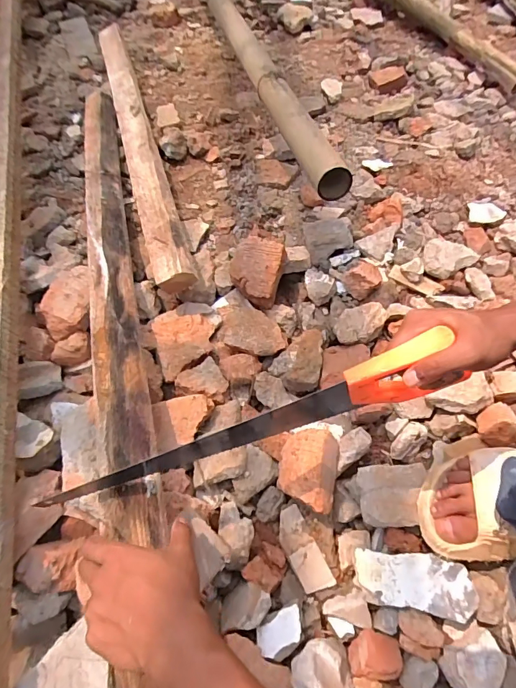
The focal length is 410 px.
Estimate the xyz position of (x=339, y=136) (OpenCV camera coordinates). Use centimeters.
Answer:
(17.8, -45.4, 90.7)

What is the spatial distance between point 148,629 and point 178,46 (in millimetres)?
1317

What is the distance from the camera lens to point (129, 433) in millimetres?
476

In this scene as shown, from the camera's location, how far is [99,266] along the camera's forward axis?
641 millimetres

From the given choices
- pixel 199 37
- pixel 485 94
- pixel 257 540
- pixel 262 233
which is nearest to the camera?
pixel 257 540

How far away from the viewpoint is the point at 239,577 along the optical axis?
21.22 inches

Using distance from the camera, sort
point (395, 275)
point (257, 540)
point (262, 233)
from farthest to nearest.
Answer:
point (262, 233), point (395, 275), point (257, 540)

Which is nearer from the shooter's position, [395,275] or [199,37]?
[395,275]

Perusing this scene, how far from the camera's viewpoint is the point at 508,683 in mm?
454

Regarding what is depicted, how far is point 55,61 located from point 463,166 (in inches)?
42.95

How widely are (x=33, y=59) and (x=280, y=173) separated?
859mm

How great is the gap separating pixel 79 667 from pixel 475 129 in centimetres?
115.7

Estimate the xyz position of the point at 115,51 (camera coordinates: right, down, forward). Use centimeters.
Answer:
(-35.1, -72.1, 102.2)

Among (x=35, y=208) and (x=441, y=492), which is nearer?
(x=441, y=492)

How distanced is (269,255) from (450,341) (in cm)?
37.2

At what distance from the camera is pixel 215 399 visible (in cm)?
60.5

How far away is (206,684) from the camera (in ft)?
0.929

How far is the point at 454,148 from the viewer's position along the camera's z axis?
86.9cm

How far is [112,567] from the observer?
0.368m

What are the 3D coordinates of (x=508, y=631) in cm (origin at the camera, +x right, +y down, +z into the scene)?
(29.3, 33.6, 48.4)

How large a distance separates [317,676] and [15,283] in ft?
2.097

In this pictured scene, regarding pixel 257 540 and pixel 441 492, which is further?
pixel 257 540

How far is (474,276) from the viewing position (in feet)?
2.245
